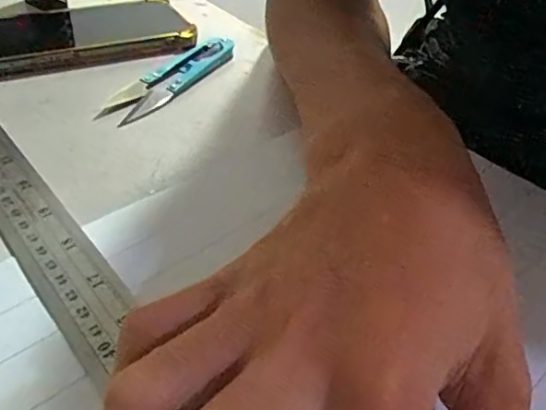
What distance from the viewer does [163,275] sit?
8.76 inches

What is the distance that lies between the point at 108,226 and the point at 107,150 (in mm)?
61

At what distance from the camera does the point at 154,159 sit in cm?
28.5

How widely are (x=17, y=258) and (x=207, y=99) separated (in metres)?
0.160

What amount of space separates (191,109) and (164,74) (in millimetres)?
42

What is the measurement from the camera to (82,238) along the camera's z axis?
23.4 centimetres

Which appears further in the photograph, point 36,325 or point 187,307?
point 36,325

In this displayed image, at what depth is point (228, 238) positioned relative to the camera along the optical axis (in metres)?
0.240

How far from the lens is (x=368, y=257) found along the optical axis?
15.1 cm

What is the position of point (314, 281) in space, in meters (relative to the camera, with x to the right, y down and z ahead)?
(0.011, 0.021, 0.150)

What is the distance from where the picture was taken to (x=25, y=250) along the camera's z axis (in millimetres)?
227

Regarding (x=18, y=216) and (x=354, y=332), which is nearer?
(x=354, y=332)

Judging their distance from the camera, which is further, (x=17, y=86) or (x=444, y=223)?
(x=17, y=86)

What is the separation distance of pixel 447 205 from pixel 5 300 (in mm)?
163

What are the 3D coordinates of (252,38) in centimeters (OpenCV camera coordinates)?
(-1.6, -13.1, 42.9)

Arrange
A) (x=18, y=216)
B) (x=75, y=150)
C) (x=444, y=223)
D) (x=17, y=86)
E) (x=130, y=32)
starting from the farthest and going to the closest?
(x=130, y=32), (x=17, y=86), (x=75, y=150), (x=18, y=216), (x=444, y=223)

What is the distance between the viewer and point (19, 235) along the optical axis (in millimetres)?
234

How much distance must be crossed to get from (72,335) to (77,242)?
48 millimetres

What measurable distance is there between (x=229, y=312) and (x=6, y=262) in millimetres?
117

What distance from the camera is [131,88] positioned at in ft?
1.114

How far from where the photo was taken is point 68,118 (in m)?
0.312

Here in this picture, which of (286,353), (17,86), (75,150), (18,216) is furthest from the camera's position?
(17,86)

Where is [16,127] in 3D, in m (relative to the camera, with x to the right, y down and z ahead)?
(-0.140, -0.042, 0.297)
